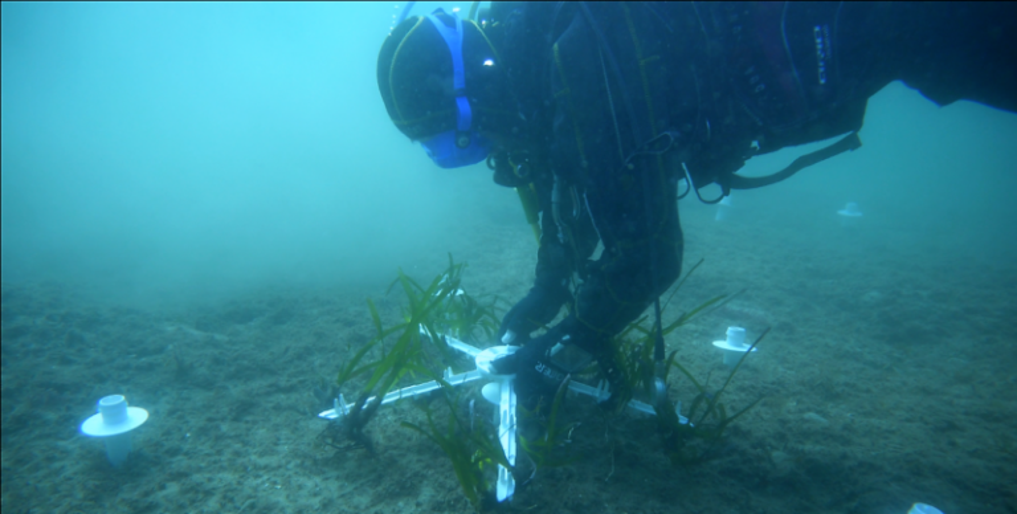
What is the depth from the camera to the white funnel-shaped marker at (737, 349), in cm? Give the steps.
Opposite edges: (716, 348), (744, 328)
Real span across the view ≈ 24.6 cm
Span in the image = √((744 − 716)² + (348 − 328)²) = 34 px
Focal length ≈ 410 px
Distance from the camera = focal length × real span / span in the image = 410 × 24.6 / 34 = 296.6 cm
